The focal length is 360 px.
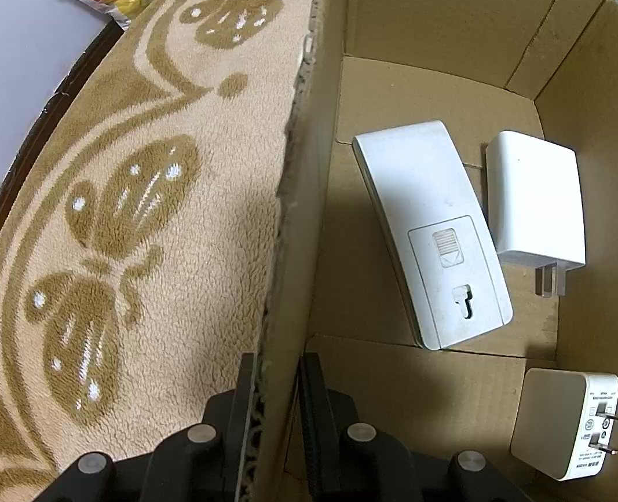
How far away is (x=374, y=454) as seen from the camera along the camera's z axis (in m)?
0.068

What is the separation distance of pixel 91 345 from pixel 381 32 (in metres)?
0.252

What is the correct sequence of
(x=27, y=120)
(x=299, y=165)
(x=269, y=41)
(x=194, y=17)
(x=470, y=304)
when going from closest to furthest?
(x=299, y=165), (x=470, y=304), (x=269, y=41), (x=194, y=17), (x=27, y=120)

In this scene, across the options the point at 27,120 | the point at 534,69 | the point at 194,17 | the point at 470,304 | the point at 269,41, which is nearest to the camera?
the point at 470,304

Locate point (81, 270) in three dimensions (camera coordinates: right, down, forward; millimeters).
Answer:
(-147, 11, 200)

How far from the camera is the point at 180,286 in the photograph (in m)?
0.182

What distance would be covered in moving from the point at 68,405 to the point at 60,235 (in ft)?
0.395

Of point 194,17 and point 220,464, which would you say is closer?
point 220,464

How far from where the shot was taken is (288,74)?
0.731 ft

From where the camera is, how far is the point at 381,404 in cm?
14.8

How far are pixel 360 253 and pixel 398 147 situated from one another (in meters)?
0.054

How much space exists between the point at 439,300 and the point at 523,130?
0.129m

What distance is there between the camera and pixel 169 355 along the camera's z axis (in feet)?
0.561

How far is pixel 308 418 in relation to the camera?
83mm

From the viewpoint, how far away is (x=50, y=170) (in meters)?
0.240

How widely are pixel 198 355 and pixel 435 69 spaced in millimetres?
217

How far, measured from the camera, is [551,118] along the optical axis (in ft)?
0.572

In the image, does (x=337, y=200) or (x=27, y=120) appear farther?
(x=27, y=120)

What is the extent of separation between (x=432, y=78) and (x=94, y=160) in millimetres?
244

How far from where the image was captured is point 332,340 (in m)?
0.156

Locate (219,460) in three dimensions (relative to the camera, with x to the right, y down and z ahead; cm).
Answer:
(-2.0, 4.7, 6.9)

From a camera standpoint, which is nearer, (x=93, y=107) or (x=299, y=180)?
(x=299, y=180)

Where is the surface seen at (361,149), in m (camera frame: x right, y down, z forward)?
(0.025, -0.048, 0.164)
